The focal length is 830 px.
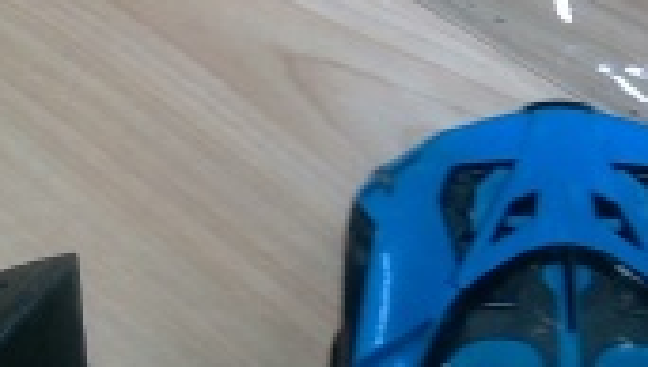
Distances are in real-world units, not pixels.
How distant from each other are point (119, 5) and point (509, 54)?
0.086 meters

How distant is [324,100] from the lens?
0.550 ft

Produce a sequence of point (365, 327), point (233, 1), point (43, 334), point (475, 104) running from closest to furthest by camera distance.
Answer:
point (43, 334)
point (365, 327)
point (475, 104)
point (233, 1)

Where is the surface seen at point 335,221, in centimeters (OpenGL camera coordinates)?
(0.2, -0.7, -15.4)

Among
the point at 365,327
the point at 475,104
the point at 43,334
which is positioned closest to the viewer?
the point at 43,334

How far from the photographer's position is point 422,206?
128 mm

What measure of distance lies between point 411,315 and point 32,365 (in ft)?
0.186

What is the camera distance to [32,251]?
0.528 feet

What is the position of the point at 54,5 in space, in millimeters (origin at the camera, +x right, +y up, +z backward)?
(-61, 40, -191)

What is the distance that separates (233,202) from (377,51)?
0.043 m

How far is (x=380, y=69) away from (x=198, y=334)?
6.4cm

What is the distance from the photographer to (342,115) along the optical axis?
165 mm

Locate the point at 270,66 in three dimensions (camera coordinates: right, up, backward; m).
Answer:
(-0.011, 0.024, -0.174)

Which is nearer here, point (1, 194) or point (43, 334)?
point (43, 334)

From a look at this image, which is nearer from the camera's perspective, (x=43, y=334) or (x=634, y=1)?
(x=43, y=334)

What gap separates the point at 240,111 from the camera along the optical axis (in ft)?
0.555

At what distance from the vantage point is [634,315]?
0.375ft

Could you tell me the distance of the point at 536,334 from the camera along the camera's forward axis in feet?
0.376

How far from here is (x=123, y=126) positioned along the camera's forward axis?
0.564 feet

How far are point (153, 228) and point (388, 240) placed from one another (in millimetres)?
55

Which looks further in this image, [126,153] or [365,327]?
[126,153]

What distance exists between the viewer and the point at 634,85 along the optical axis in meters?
0.159
